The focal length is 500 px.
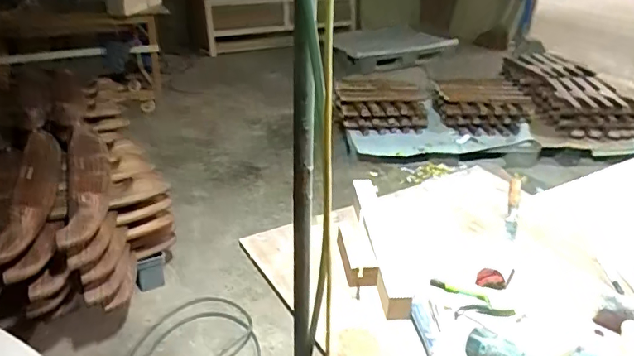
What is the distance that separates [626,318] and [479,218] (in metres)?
0.41

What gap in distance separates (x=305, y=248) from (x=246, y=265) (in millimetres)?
1672

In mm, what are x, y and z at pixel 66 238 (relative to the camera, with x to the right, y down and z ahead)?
(-797, 194, 1586)

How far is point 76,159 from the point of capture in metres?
1.97

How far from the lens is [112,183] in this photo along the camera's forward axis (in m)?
1.92

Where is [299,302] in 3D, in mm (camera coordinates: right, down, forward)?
(-27, 192, 767)

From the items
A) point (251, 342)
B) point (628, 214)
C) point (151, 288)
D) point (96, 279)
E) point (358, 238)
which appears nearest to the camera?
point (358, 238)

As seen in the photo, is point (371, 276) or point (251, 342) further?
point (251, 342)

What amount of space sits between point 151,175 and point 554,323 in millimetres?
1608

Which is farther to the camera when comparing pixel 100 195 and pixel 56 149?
pixel 56 149

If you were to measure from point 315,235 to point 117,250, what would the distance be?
998mm

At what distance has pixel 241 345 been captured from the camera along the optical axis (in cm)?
192.7

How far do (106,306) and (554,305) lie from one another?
1469 millimetres

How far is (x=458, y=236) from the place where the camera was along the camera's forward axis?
1181mm

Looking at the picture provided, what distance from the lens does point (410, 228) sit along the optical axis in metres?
1.22

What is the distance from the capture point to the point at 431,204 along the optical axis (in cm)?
124.6

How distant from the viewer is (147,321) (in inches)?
79.88

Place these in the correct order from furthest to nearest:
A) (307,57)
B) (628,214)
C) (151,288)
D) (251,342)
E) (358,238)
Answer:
(151,288) → (251,342) → (628,214) → (358,238) → (307,57)

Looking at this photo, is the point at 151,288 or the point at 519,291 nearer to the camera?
the point at 519,291

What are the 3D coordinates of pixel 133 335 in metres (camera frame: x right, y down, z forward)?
(-0.720, 0.619, 1.957)

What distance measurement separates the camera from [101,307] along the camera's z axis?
1.76 metres

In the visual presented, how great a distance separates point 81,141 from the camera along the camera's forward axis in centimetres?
248.7

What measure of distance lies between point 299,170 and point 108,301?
1.38 metres
